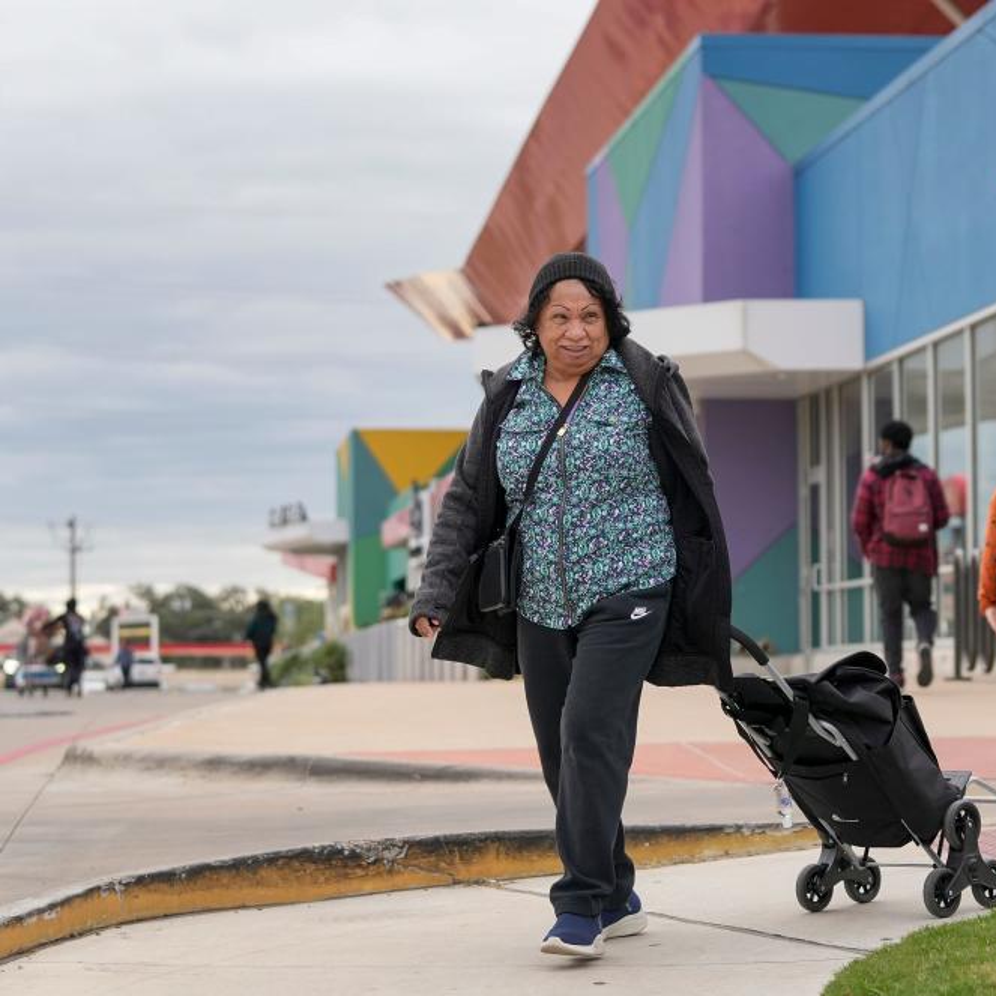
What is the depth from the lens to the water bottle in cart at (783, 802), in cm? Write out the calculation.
Edges: (779, 779), (788, 829)
Actual size across the line of sight ≈ 15.1 cm
Apparent size = sqrt((788 - 779)^2 + (829 - 779)^2) = 51 px
Focal length ≈ 2150 px
Depth = focal length * actual size / apparent size = 2150 * 15.1 / 51 = 636.6 cm
